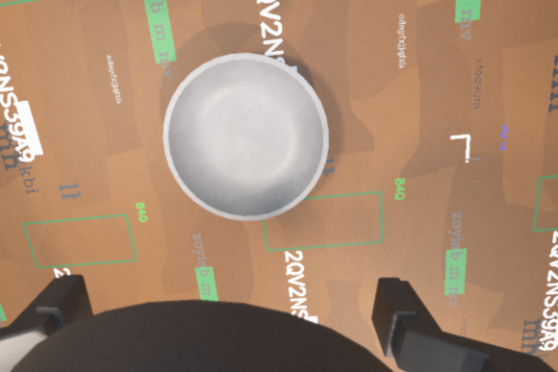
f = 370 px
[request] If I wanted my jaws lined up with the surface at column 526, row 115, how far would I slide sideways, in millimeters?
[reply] 160 mm right, more or less.
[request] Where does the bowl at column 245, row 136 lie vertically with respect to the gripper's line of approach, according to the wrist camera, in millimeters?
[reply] A correction of 16 mm up.
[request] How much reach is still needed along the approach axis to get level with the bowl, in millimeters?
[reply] Something like 127 mm.
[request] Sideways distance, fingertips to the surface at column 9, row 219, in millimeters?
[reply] 167 mm left.
